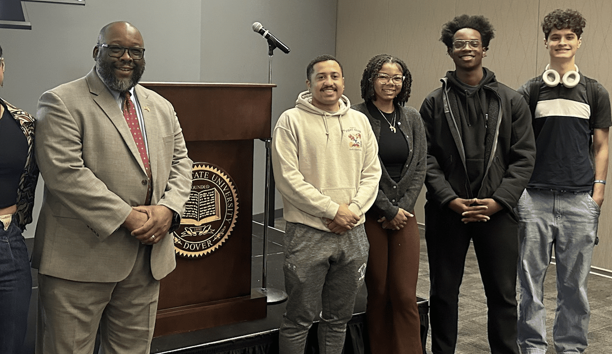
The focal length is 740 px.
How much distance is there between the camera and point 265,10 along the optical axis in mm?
7164

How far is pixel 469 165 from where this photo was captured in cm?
313

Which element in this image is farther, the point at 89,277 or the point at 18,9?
the point at 18,9

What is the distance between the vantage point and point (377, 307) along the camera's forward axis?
119 inches

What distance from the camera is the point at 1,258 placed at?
6.62ft

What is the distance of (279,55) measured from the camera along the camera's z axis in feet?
24.1

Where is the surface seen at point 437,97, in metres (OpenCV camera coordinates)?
(0.56, -0.34, 3.21)

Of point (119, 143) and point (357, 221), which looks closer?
point (119, 143)

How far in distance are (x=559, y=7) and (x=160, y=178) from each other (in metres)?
4.32

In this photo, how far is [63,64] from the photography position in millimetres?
5078

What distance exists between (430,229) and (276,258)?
1.29 meters

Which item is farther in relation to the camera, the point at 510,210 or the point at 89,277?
the point at 510,210

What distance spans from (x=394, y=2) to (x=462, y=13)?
86 centimetres

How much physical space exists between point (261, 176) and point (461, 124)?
4.50 m

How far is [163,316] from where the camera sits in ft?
9.35

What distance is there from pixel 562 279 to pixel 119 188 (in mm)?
2204

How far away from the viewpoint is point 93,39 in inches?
204

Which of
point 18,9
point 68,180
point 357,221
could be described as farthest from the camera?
point 18,9

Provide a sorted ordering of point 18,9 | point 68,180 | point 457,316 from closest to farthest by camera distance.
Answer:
point 68,180
point 457,316
point 18,9

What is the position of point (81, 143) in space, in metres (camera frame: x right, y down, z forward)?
(-0.67, -0.10, 2.18)

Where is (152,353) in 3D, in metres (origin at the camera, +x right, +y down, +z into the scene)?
(-0.56, 0.65, 2.65)

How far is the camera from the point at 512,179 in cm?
314

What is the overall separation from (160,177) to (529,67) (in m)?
4.44
